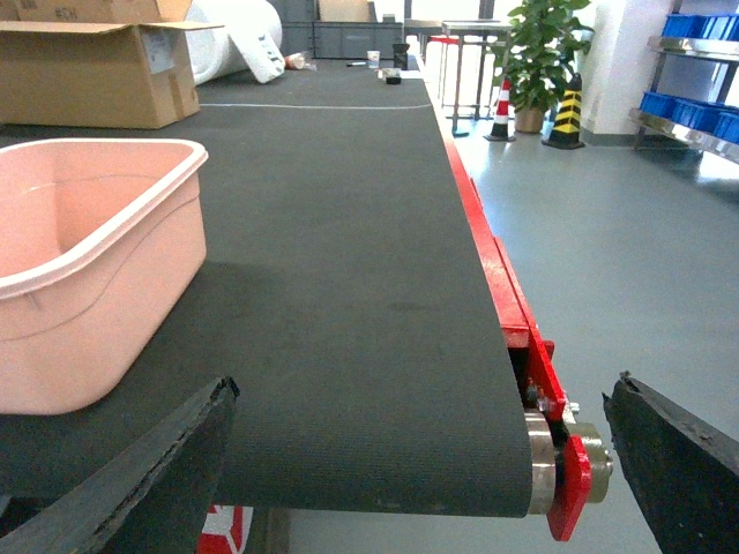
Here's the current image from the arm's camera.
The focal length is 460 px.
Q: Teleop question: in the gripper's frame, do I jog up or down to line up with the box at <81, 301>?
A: down
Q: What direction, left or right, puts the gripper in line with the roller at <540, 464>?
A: right
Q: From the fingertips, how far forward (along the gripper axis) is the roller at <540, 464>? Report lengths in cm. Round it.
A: 18 cm
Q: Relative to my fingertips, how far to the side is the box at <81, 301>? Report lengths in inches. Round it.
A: 9 in left
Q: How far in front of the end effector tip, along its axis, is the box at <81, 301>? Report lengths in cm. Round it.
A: 20 cm
